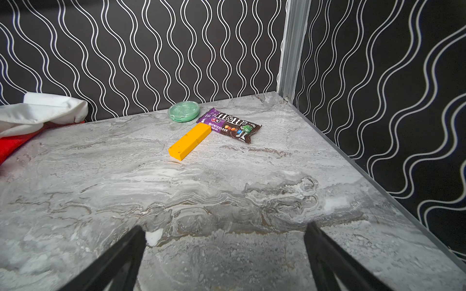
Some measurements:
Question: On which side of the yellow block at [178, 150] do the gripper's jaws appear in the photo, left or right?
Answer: right

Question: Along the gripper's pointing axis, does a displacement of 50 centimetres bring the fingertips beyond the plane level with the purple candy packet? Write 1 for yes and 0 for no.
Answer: 1

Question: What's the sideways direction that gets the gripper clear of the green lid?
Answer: right

